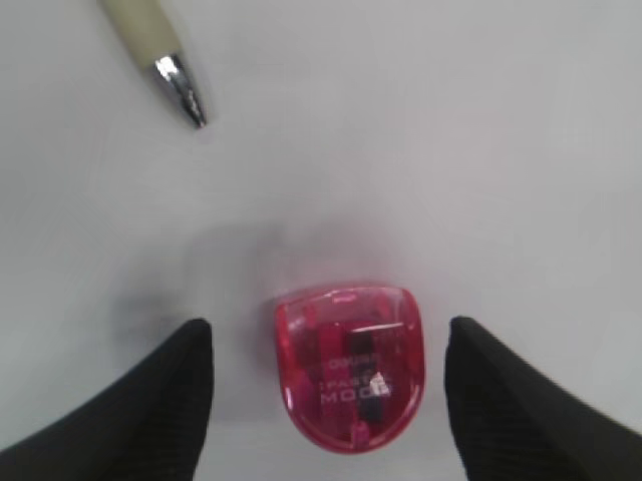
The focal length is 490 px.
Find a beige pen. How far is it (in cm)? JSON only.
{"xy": [141, 22], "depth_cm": 10.4}
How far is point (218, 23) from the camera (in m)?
0.11
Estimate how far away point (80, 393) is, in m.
0.13
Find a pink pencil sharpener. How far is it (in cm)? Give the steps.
Pixel: (348, 341)
Opposite edges: (345, 288), (358, 452)
Size in pixels = sqrt((358 - 345)^2 + (452 - 288)^2) = 165 px
True size: about 4.0 cm
Distance from the camera = focal length * true size / size in pixels = 490 * 4.0 / 165 = 11.9 cm
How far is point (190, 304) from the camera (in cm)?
12.7
